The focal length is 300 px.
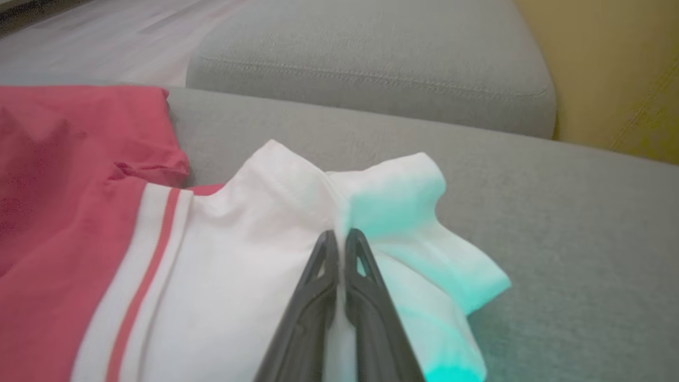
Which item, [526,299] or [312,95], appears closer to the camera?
[526,299]

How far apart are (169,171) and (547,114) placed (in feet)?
1.457

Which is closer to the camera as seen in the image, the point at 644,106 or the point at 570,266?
the point at 570,266

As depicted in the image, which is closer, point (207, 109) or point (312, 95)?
point (207, 109)

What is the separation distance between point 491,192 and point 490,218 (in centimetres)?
2.5

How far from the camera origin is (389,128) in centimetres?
24.3

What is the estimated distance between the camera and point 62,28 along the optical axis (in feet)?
5.307

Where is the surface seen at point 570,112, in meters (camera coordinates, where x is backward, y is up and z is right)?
(-0.407, 0.106, 0.312)

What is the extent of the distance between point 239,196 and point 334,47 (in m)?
0.359

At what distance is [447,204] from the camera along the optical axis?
172mm

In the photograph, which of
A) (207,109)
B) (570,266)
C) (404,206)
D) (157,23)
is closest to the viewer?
(404,206)

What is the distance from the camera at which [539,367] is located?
0.351 ft

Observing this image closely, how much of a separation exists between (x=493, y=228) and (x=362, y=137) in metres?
0.113

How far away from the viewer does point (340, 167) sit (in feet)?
0.640

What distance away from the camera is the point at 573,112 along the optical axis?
0.399m

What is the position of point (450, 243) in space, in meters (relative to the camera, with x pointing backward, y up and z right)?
(-0.123, -0.022, 0.046)

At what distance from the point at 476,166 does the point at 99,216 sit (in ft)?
0.720

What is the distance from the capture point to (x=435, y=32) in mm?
441

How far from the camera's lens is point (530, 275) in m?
0.137

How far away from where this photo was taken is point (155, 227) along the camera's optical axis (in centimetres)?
13.1

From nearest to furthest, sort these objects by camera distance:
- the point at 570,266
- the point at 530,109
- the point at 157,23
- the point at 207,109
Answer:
1. the point at 570,266
2. the point at 207,109
3. the point at 530,109
4. the point at 157,23

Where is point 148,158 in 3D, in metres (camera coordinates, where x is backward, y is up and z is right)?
(-0.189, 0.020, -0.121)

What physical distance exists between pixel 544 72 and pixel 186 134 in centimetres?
46.6
